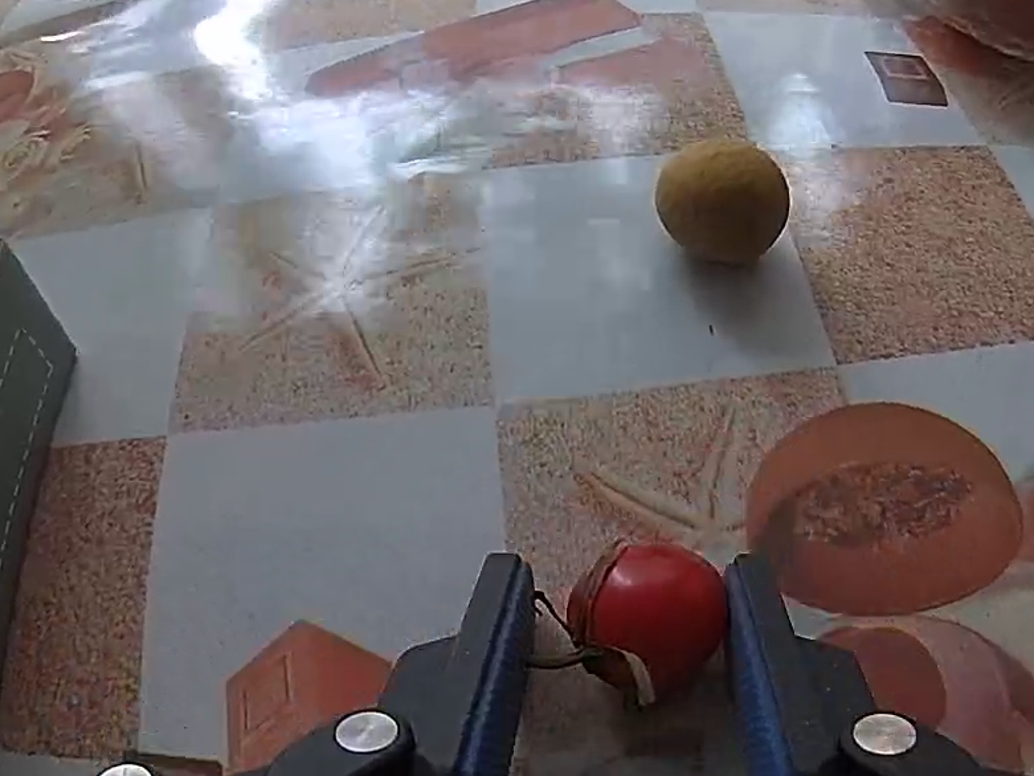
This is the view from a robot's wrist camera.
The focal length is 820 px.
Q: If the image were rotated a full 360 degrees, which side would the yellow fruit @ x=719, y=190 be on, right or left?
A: right
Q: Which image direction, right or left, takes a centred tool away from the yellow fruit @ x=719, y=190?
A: left
